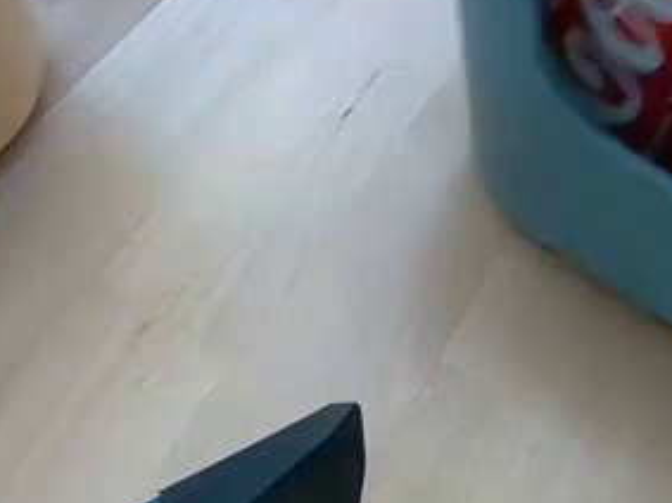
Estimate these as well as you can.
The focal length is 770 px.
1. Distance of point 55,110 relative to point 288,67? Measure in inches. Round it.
3 inches
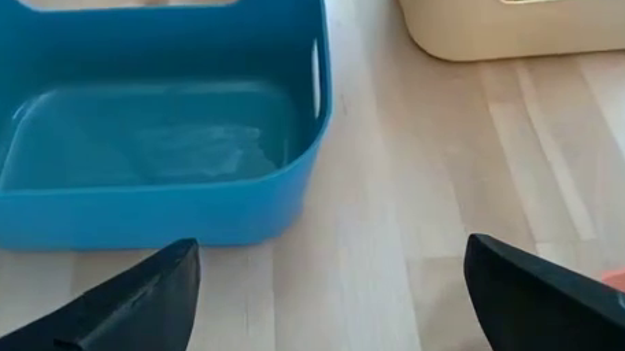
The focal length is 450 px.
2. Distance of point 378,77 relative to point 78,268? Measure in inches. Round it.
11 inches
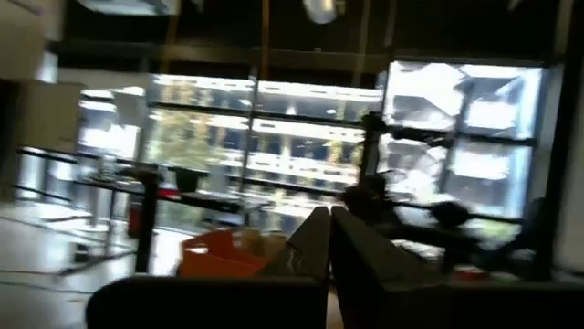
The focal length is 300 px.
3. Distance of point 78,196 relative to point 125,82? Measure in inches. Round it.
73 inches
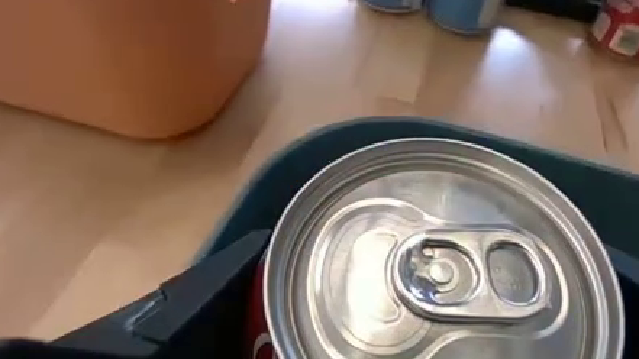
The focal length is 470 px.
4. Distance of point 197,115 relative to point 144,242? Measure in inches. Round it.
3 inches
